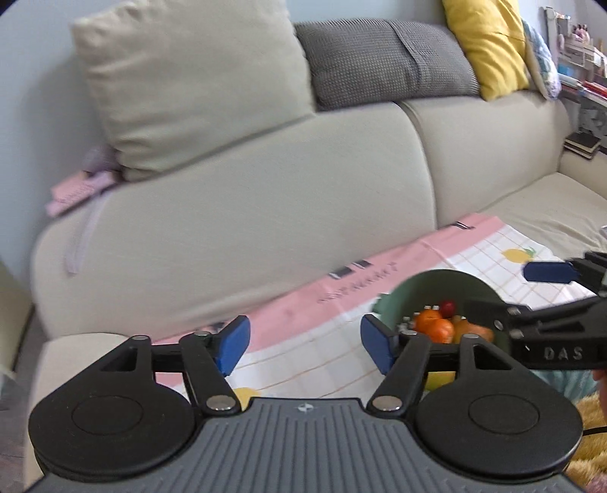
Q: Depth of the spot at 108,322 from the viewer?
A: 48.3 centimetres
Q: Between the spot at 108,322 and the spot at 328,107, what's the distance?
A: 66.0 centimetres
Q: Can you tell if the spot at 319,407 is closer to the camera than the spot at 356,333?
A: yes
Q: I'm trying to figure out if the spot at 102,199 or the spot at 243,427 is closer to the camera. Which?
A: the spot at 243,427
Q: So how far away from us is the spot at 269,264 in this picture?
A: 53.7 centimetres
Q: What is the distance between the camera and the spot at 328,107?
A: 55.7 centimetres
